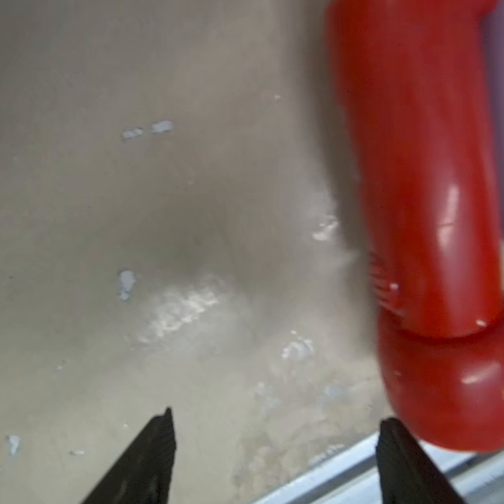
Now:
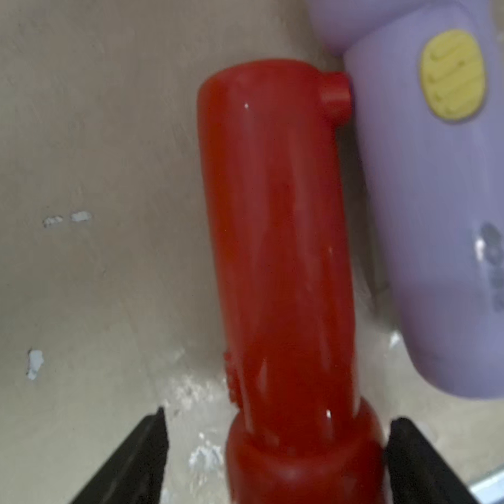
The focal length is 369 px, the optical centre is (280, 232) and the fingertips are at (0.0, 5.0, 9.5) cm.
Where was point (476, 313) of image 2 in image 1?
out of view
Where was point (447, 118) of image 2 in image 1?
out of view
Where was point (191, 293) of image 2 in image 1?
[283, 199]
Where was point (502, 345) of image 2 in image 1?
out of view
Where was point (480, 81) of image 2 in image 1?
out of view
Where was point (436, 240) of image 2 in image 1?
out of view
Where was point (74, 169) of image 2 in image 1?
[152, 74]
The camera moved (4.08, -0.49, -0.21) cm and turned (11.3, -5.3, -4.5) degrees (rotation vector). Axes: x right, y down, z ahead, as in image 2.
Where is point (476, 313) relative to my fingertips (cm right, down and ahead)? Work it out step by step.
Same point in image 1: out of view, so can't triangulate
Depth by eye ≈ 8.4 cm
Right of the camera ≈ 4.5 cm
Down from the camera ≈ 1.7 cm
From the fingertips = (right, down, depth) - fingertips = (4.5, 1.7, 8.4) - (0.0, 5.0, 9.5) = (4.5, -3.3, -1.1) cm
Between the fingers? no
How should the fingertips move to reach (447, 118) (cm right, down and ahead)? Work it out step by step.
Same point in image 1: out of view, so can't triangulate
Depth by eye ≈ 8.0 cm
Right of the camera ≈ 3.6 cm
Down from the camera ≈ -2.3 cm
From the fingertips = (right, down, depth) - fingertips = (3.6, -2.3, 8.0) - (0.0, 5.0, 9.5) = (3.6, -7.3, -1.5) cm
Between the fingers? no
